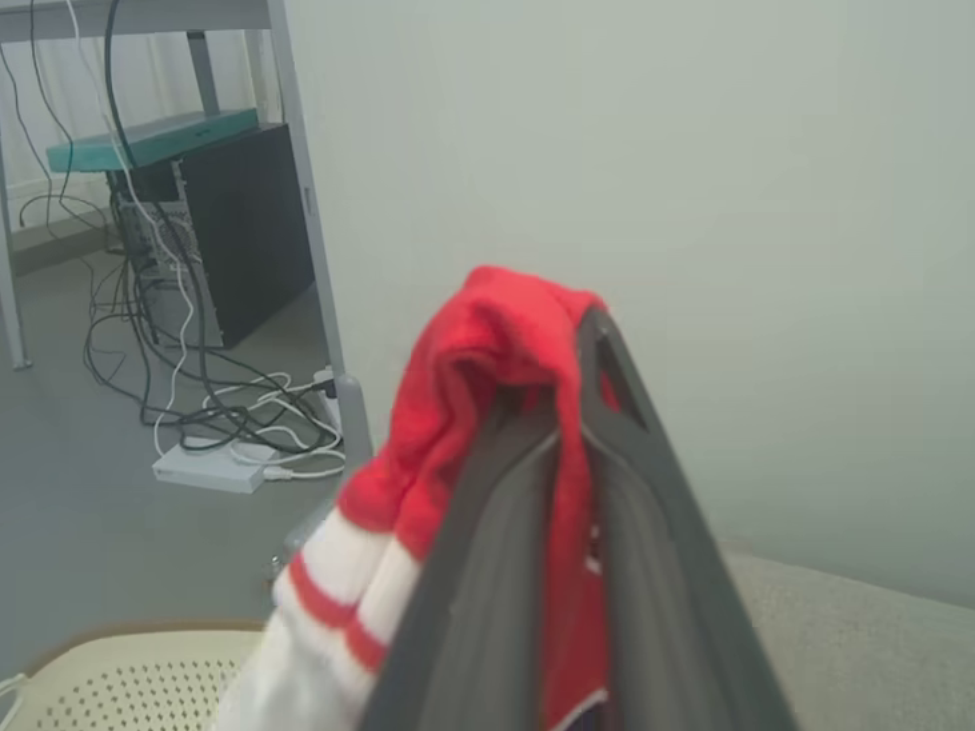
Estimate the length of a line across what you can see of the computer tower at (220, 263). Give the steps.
Actual size ≈ 41.3 cm
Opposite edges: (196, 149), (238, 342)
Size in pixels = sqrt((238 - 196)^2 + (342 - 149)^2) = 198 px
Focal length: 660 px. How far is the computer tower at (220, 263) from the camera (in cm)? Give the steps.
Depth = focal length * actual size / size in pixels = 660 * 41.3 / 198 = 137.7 cm
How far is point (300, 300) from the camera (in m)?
1.634
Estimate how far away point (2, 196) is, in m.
1.185
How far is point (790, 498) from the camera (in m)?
0.680
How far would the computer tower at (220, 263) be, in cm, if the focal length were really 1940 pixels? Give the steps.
Depth = focal length * actual size / size in pixels = 1940 * 41.3 / 198 = 404.7 cm
